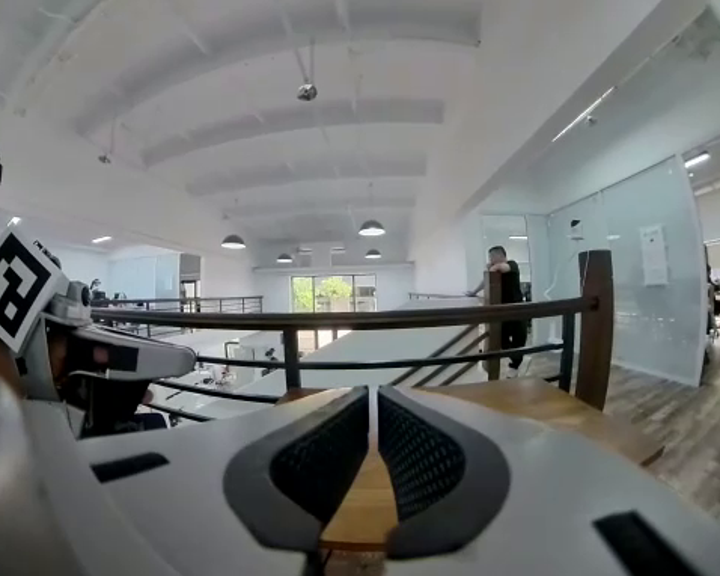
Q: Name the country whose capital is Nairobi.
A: Nairobi is the capital of Kenya.
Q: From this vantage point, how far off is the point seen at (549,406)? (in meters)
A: 0.54
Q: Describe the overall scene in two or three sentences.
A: This is a wide-angle view from an upper level of a bright, white-walled indoor space with a curved, beamed ceiling and hanging lamps. A dark railing runs across the middle, with a person in dark clothes standing near a wooden post and glass-like partitions to the right. In the foreground are the two dark, textured fingers of a gripper, and a device with a black-and-white square marker is at the left.
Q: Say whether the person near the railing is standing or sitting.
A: The person is standing.
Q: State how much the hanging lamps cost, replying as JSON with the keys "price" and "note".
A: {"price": null, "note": "The price of the lamps can't be told from the photo."}
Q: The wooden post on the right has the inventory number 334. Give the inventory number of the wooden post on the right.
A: 334
